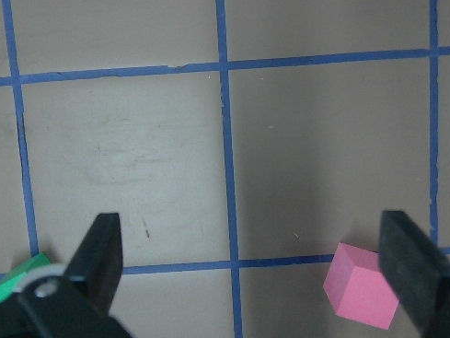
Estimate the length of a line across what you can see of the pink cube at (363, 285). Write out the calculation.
Real span ≈ 7.9 cm
Edges: (353, 320), (373, 252)
Apparent span = √((373 − 353)² + (320 − 252)²) = 71 px
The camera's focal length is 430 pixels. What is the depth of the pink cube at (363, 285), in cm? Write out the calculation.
Distance from the camera = focal length × real span ÷ apparent span = 430 × 7.9 ÷ 71 = 47.8 cm
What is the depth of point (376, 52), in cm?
48.8
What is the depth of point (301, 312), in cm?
52.4
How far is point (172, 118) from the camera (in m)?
0.497
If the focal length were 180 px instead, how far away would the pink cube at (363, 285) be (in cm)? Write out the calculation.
Distance from the camera = focal length × real span ÷ apparent span = 180 × 7.9 ÷ 71 = 20.0 cm
